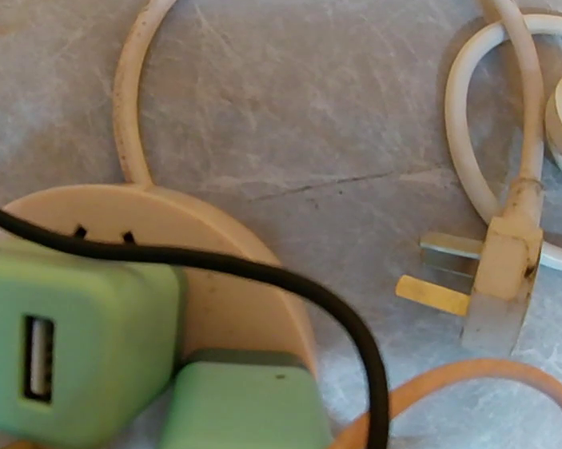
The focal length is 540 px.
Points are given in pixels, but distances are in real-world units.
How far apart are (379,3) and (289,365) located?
0.116 metres

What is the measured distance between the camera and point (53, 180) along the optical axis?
0.148 metres

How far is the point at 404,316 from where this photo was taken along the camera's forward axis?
0.503 ft

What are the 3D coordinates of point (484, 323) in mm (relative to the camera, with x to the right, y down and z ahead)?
(51, 25, 124)

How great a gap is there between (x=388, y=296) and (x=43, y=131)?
113 millimetres

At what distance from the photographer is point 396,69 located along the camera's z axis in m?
0.158

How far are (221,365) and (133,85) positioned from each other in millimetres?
90

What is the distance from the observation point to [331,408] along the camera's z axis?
0.150 meters

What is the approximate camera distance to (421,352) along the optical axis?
15.3 cm

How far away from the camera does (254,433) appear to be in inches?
2.78

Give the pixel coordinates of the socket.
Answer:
[221,288]

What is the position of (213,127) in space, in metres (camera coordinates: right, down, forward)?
(-0.019, -0.028, 0.152)

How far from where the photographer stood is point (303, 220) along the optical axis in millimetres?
153

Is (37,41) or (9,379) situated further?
(37,41)

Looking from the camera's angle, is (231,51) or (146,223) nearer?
(146,223)

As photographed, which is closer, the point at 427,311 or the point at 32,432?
the point at 32,432

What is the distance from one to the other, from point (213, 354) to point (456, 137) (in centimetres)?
9.6

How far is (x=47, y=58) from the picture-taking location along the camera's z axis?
15.0 centimetres
